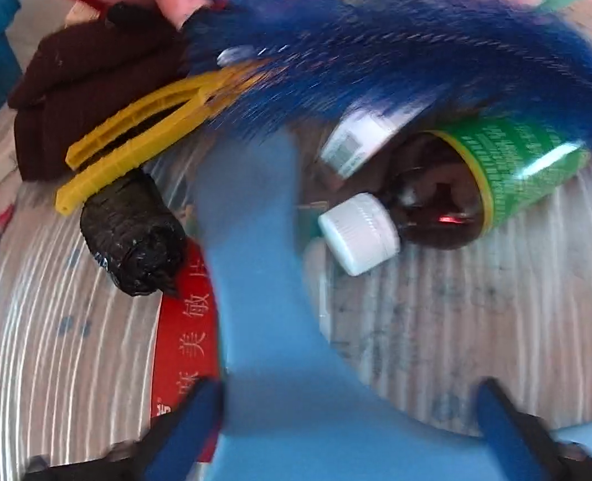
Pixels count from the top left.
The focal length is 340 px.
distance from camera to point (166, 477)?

Roughly 6.9 cm.

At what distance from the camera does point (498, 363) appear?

Roughly 11.4 cm.

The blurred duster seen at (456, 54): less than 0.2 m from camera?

Yes.

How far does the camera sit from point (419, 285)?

It's 13.6 cm away.

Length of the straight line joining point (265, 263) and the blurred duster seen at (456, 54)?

Around 10.6 cm.

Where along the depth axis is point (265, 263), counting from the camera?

Point (265, 263) sits about 13.3 cm away.

